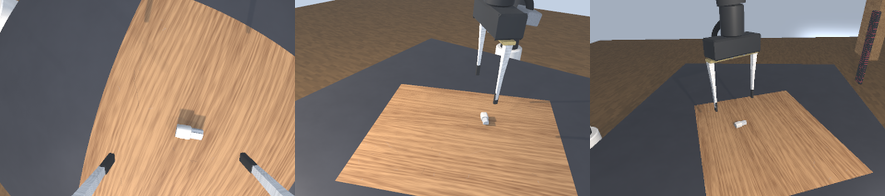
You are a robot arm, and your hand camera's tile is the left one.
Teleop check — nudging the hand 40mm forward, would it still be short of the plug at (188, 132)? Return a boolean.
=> True
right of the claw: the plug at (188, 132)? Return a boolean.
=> True
